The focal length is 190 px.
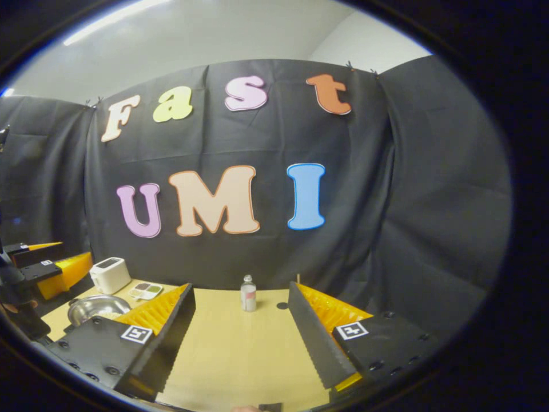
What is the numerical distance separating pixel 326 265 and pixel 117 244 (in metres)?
1.094

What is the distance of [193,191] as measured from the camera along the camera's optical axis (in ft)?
2.327

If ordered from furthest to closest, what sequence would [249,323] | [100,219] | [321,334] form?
1. [100,219]
2. [249,323]
3. [321,334]

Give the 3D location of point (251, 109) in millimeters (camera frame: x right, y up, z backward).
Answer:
(-83, 499, -722)

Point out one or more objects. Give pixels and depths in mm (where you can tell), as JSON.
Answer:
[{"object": "pot", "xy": [97, 308]}, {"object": "small white palette", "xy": [146, 291], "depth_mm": 658}, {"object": "small bottle", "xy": [248, 293], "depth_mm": 629}, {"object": "pale wooden table", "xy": [239, 349], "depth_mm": 413}]

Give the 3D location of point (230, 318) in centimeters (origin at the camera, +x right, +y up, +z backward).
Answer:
(-15.0, -50.6, -58.6)

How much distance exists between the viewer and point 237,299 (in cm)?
73.2

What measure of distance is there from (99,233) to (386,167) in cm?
156.4

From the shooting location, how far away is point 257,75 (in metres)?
0.712

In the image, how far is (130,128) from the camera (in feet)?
2.043

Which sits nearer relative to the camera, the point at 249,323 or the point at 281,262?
the point at 249,323

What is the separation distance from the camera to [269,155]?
74.9cm

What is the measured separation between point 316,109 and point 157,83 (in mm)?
842

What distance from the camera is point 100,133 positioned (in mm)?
589

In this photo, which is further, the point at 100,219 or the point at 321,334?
the point at 100,219

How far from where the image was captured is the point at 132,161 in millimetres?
650

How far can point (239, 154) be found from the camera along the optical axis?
73.0 cm

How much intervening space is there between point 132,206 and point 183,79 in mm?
793
